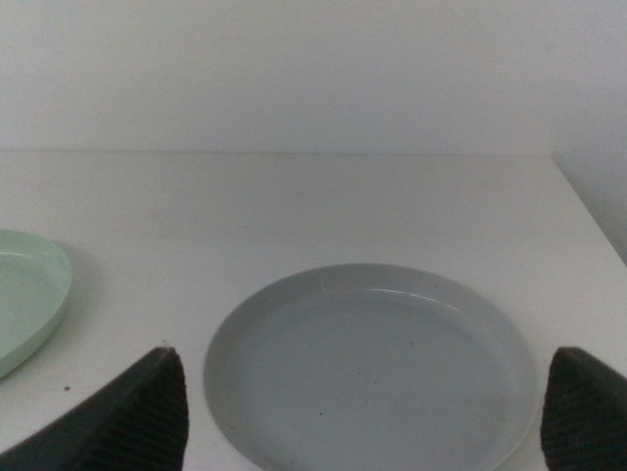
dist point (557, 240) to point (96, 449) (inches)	18
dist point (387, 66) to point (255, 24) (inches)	5
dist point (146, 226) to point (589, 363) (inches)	17
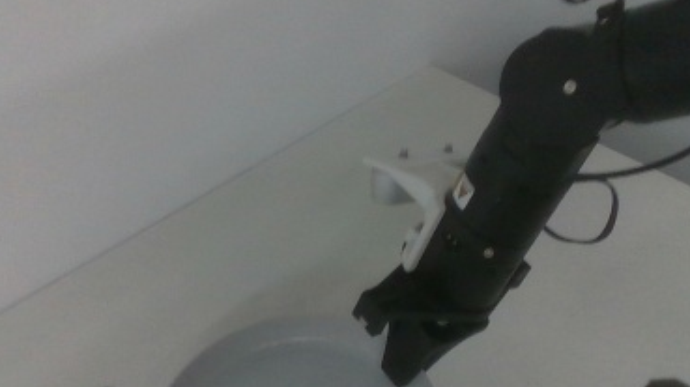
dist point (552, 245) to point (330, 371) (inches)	10
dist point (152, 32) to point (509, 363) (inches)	15
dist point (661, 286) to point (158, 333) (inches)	16
